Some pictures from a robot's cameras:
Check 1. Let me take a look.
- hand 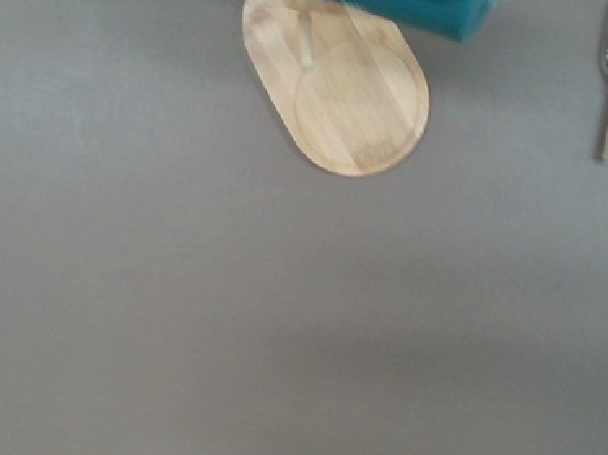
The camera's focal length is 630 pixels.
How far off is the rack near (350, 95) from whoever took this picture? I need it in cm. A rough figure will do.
62 cm
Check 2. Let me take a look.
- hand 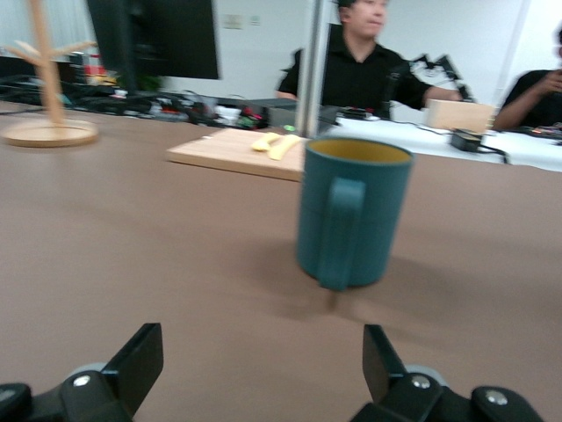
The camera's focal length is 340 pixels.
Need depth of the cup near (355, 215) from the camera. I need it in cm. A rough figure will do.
21 cm
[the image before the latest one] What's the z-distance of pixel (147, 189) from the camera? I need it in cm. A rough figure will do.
62 cm
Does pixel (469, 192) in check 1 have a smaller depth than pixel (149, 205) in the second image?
no
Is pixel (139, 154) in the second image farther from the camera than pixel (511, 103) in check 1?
no
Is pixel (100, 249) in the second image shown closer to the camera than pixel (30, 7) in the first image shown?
yes
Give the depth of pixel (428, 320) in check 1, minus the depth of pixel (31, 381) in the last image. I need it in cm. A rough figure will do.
49 cm
